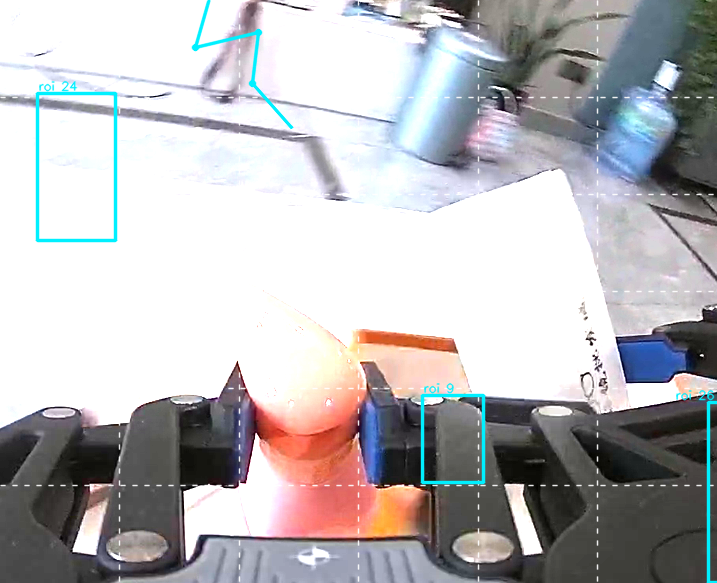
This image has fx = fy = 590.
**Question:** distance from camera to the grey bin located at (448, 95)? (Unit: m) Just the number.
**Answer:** 1.70

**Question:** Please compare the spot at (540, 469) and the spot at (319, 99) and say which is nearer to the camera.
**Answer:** spot at (540, 469)

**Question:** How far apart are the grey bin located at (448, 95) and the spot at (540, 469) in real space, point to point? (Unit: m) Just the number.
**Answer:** 1.74

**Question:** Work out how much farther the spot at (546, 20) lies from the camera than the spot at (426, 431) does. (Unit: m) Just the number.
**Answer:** 1.92

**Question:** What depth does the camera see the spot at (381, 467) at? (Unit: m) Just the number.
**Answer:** 0.11

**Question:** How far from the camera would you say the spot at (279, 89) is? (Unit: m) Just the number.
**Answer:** 1.75

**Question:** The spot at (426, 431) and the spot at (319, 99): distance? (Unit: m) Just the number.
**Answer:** 1.83

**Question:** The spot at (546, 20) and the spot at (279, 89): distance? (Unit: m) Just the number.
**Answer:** 1.10

